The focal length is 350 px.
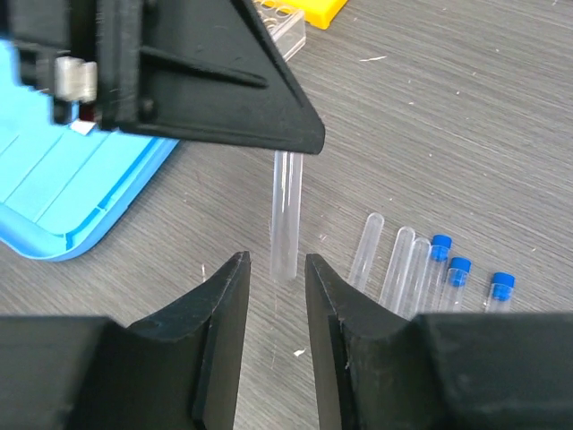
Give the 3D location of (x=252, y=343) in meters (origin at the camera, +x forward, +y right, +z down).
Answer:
(0.248, -0.020, 0.088)

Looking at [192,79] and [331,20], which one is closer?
[192,79]

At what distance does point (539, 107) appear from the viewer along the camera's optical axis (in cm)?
29.5

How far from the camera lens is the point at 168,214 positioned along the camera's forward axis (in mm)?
292

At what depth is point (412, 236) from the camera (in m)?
0.263

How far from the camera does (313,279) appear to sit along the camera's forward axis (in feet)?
0.358

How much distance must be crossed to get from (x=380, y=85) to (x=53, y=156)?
0.999 feet

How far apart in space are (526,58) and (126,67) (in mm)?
362

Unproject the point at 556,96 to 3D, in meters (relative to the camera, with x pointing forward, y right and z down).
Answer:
(0.298, 0.235, -0.105)

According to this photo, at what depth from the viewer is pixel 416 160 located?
28.8cm

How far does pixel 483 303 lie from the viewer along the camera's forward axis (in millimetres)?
242

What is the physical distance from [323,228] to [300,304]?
60 millimetres

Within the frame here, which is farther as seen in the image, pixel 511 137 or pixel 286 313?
pixel 511 137

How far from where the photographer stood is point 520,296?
0.793 ft

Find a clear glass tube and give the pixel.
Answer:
(286,210)

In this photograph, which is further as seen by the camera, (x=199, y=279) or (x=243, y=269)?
(x=199, y=279)

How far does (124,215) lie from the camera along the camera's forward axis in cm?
29.6

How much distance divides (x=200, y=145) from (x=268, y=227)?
102 millimetres
